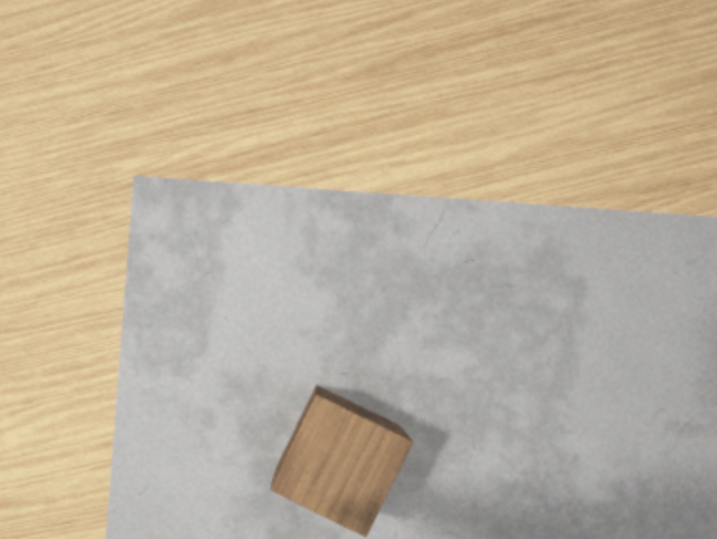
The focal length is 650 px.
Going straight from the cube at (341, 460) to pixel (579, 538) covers 14 cm.
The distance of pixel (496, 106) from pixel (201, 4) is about 16 cm.
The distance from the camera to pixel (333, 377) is 32 cm.
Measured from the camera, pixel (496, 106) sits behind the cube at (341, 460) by 7 cm.
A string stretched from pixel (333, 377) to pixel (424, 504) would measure 8 cm.
